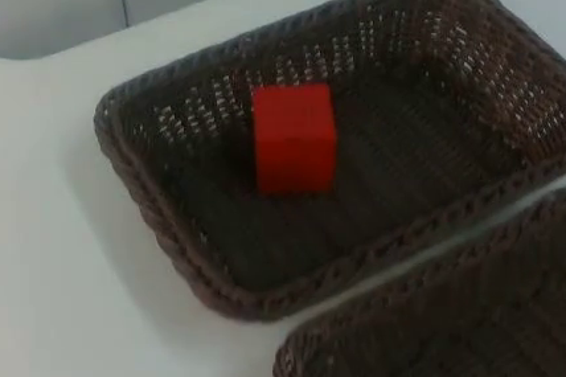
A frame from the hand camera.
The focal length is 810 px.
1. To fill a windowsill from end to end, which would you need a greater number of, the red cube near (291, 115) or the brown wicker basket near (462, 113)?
the red cube
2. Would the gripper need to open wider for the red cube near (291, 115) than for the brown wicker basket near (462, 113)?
no
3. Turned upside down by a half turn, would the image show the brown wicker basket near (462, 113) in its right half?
no
